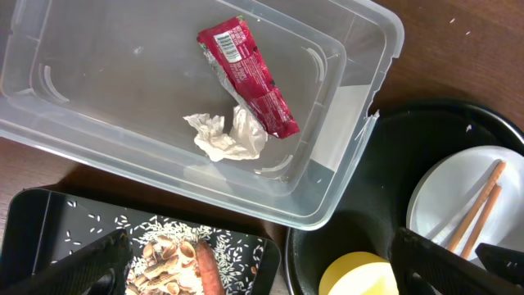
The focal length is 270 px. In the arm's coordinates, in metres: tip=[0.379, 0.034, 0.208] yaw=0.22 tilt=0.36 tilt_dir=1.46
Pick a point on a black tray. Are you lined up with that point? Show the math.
Black tray: pixel (422, 132)
Where the gripper would land: (240, 160)
Error right in the picture ≈ 0.232 m
Error up in the picture ≈ 0.027 m
Picture right, in the arm's axes = (cos(yaw), sin(yaw)) = (cos(0.22), sin(0.22)) = (0.976, 0.218)
Picture up, in the arm's axes = (-sin(yaw), cos(yaw)) = (-0.218, 0.976)
Move = error right · picture right + error up · picture up = 0.232 · (0.976, 0.218) + 0.027 · (-0.218, 0.976) = (0.221, 0.077) m
Goal = tip + move = (0.379, 0.034) + (0.221, 0.077) = (0.600, 0.111) m
Length of the move = √(0.221² + 0.077²) = 0.234 m
Lined up (within 0.02 m)? 0.234 ≥ 0.02, so no
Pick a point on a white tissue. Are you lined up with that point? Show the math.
White tissue: pixel (239, 146)
Where the gripper would land: (240, 160)
Error right in the picture ≈ 0.000 m
Error up in the picture ≈ 0.014 m
Picture right, in the arm's axes = (cos(yaw), sin(yaw)) = (cos(0.22), sin(0.22)) = (0.976, 0.218)
Picture up, in the arm's axes = (-sin(yaw), cos(yaw)) = (-0.218, 0.976)
Move = error right · picture right + error up · picture up = 0.000 · (0.976, 0.218) + 0.014 · (-0.218, 0.976) = (-0.003, 0.014) m
Goal = tip + move = (0.379, 0.034) + (-0.003, 0.014) = (0.376, 0.048) m
Length of the move = √((-0.003)² + 0.014²) = 0.014 m
Lined up (within 0.02 m)? 0.014 < 0.02, so yes
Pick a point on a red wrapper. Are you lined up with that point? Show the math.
Red wrapper: pixel (226, 40)
Where the gripper would land: (240, 160)
Error right in the picture ≈ -0.013 m
Error up in the picture ≈ 0.122 m
Picture right, in the arm's axes = (cos(yaw), sin(yaw)) = (cos(0.22), sin(0.22)) = (0.976, 0.218)
Picture up, in the arm's axes = (-sin(yaw), cos(yaw)) = (-0.218, 0.976)
Move = error right · picture right + error up · picture up = -0.013 · (0.976, 0.218) + 0.122 · (-0.218, 0.976) = (-0.039, 0.116) m
Goal = tip + move = (0.379, 0.034) + (-0.039, 0.116) = (0.340, 0.150) m
Length of the move = √((-0.039)² + 0.116²) = 0.122 m
Lined up (within 0.02 m)? 0.122 ≥ 0.02, so no
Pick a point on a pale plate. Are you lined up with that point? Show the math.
Pale plate: pixel (448, 188)
Where the gripper would land: (240, 160)
Error right in the picture ≈ 0.274 m
Error up in the picture ≈ -0.046 m
Picture right, in the arm's axes = (cos(yaw), sin(yaw)) = (cos(0.22), sin(0.22)) = (0.976, 0.218)
Picture up, in the arm's axes = (-sin(yaw), cos(yaw)) = (-0.218, 0.976)
Move = error right · picture right + error up · picture up = 0.274 · (0.976, 0.218) + (-0.046) · (-0.218, 0.976) = (0.277, 0.015) m
Goal = tip + move = (0.379, 0.034) + (0.277, 0.015) = (0.656, 0.049) m
Length of the move = √(0.277² + 0.015²) = 0.277 m
Lined up (within 0.02 m)? 0.277 ≥ 0.02, so no
